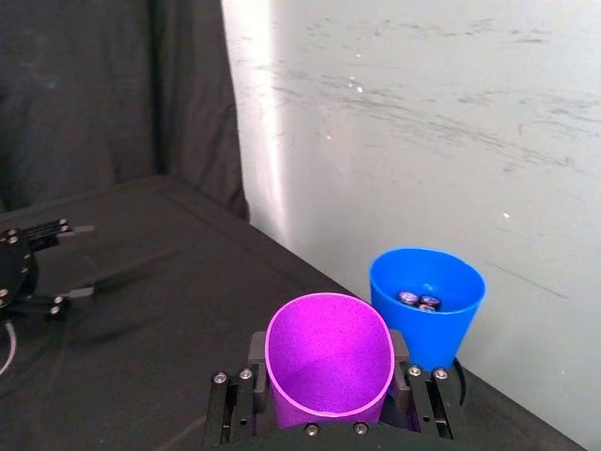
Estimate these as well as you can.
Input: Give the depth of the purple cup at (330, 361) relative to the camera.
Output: 17.6 cm
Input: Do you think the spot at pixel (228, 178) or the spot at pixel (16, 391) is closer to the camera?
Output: The spot at pixel (16, 391)
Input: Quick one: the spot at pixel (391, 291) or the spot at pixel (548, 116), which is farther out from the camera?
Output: The spot at pixel (548, 116)
